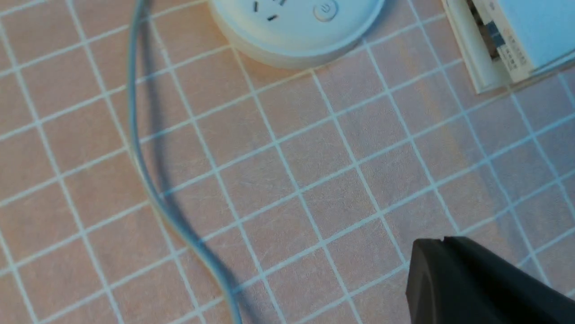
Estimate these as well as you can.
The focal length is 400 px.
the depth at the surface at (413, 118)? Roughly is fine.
30 cm.

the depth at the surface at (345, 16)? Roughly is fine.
28 cm.

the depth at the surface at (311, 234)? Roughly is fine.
28 cm.

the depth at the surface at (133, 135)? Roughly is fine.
27 cm.

